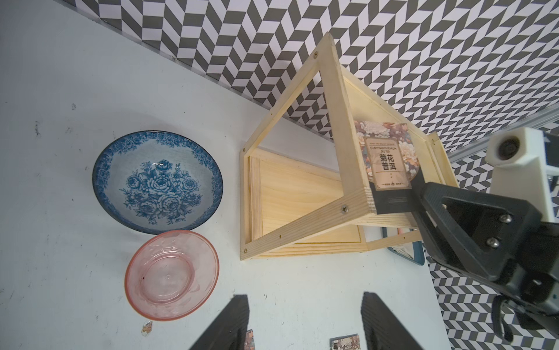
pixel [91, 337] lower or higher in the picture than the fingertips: Lower.
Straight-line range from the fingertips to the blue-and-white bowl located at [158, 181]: 10 in.
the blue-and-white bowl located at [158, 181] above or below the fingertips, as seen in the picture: Above.
